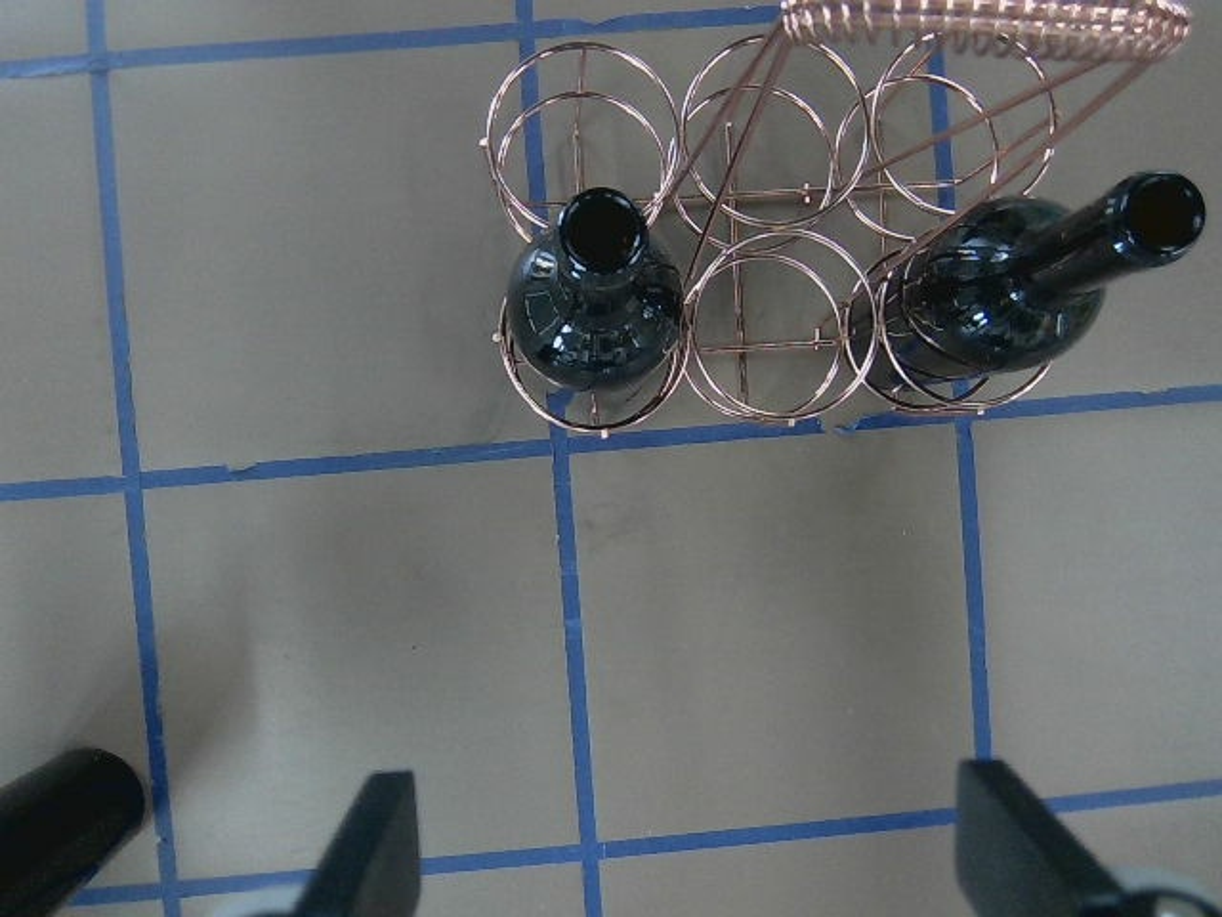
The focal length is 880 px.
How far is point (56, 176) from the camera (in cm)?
49.6
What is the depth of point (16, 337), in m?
0.50
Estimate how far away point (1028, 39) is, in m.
0.19
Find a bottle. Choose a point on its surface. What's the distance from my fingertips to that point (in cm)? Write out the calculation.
Where the fingertips would meet: pixel (682, 785), depth ≈ 16.0 cm
Bottle: pixel (596, 295), depth ≈ 28.3 cm
Forward = object depth - fingertip depth = 28.3 - 16.0 = 12.3 cm
Right of the fingertips ≈ -1.9 cm
Down from the fingertips ≈ -11.1 cm
Total distance = √(forward² + right² + down²) = √(12.3² + (-1.9)² + (-11.1)²) = 16.7 cm
